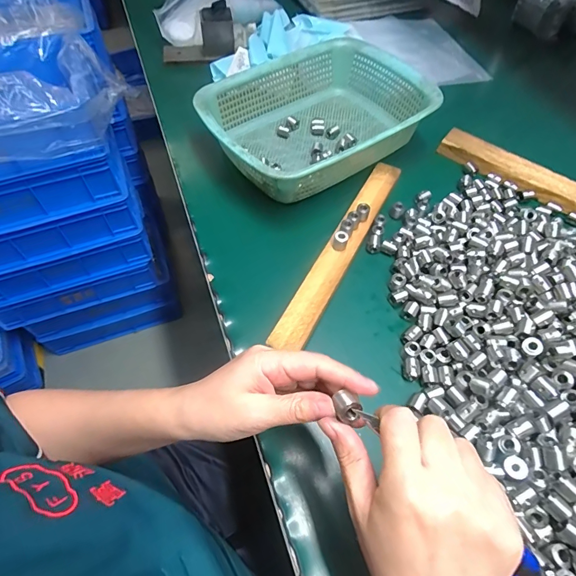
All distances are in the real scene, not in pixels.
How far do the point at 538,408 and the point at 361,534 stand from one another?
0.209m

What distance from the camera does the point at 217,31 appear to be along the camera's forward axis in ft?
2.210

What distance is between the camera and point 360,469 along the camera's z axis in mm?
230

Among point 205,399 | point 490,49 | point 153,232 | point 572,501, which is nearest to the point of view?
point 205,399

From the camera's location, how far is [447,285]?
41.8cm

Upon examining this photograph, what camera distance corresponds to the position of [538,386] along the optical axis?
0.336m

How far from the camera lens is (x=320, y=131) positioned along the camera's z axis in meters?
0.587

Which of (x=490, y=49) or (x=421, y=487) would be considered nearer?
(x=421, y=487)

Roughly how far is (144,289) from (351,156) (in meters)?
0.787

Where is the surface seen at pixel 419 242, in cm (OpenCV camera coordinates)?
(15.3, -5.3, 44.7)

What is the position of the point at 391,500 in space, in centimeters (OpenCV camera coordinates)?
(5.5, 11.3, 20.3)

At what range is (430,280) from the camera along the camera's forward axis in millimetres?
420

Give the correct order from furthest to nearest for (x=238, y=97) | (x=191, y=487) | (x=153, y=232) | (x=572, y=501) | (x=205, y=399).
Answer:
(x=153, y=232)
(x=238, y=97)
(x=191, y=487)
(x=572, y=501)
(x=205, y=399)

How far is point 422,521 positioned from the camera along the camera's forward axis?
196 millimetres

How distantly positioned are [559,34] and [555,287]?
0.715 meters

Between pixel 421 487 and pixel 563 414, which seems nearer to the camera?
pixel 421 487

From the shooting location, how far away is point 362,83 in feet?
2.001

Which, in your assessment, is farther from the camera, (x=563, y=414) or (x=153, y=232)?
(x=153, y=232)

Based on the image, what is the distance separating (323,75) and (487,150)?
0.903 ft

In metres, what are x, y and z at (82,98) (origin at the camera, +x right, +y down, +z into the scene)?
(-0.349, -0.321, 0.651)

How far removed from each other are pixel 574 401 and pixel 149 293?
1.001 metres

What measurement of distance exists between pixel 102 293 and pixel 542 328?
0.983 metres

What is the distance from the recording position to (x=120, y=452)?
302mm
